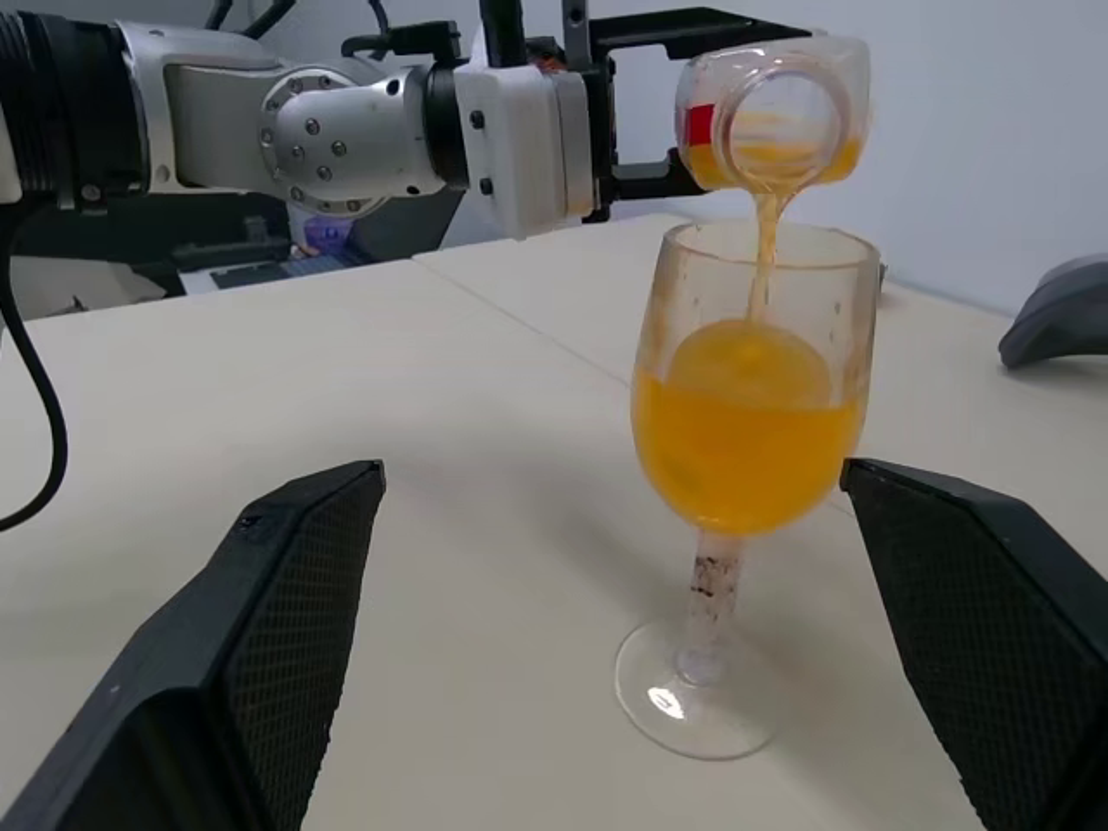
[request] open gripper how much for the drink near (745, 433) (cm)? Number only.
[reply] 5.9
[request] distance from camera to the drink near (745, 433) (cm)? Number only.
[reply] 18.0
